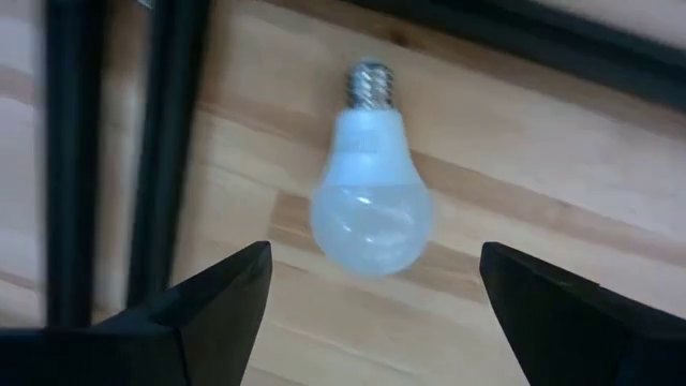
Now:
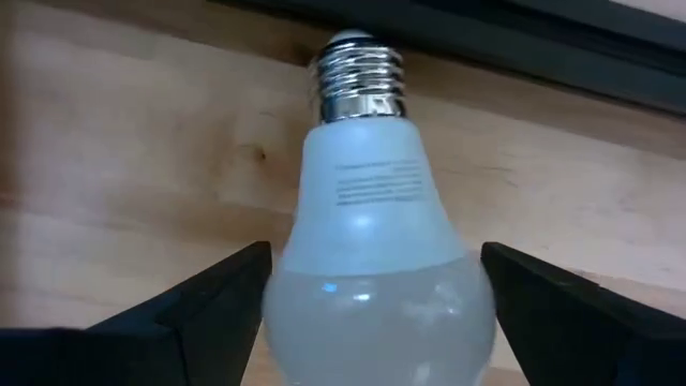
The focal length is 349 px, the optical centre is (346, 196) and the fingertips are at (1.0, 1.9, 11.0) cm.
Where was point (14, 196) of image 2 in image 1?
[216, 106]
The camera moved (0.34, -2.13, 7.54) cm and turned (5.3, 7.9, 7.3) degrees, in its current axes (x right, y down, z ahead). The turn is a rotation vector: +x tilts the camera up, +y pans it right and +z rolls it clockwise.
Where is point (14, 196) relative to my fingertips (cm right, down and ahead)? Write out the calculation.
Same point in image 1: (216, 106)
Lens distortion: small
With the camera's turn undone = (216, 106) rotated by (-5.3, -7.9, -7.3) degrees = (152, 156)
Disparity in x = 152 - 14 = 138 px
Pixels from centre = 152 - 346 = -194 px
Depth = (focal length * move right - pixels from centre * move ahead) / disparity = (349 * 0.34 - (-194) * 7.54) / 138 = (118.66 - (-1462.76)) / 138 = 1581.42 / 138 = 11.5 cm
Right of the camera: about -11.1 cm
Down from the camera: about 0.0 cm
Offset = (right, down, depth) - fingertips = (-11.1, 0.0, 11.5) - (1.0, 1.9, 11.0) = (-12.1, -1.9, 0.5) cm
Between the fingers? no
